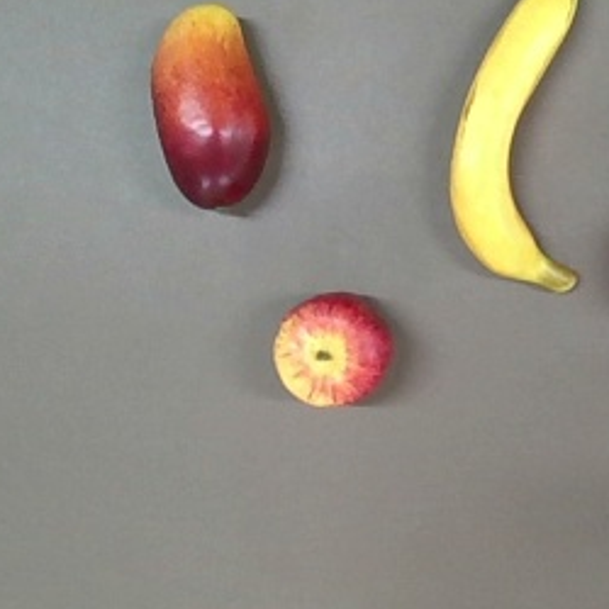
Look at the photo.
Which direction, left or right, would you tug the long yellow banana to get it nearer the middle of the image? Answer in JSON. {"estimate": "left"}
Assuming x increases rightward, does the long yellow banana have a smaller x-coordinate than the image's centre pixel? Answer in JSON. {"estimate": "no"}
